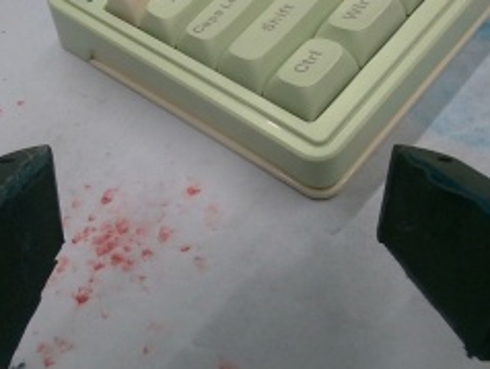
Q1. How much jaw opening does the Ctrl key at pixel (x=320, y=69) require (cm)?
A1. 2.3 centimetres

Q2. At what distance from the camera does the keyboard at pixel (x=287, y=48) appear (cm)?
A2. 13.2 centimetres

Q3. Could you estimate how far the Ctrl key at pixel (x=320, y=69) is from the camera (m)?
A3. 0.122 metres

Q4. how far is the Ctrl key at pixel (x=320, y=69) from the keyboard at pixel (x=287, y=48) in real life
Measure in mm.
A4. 15 millimetres

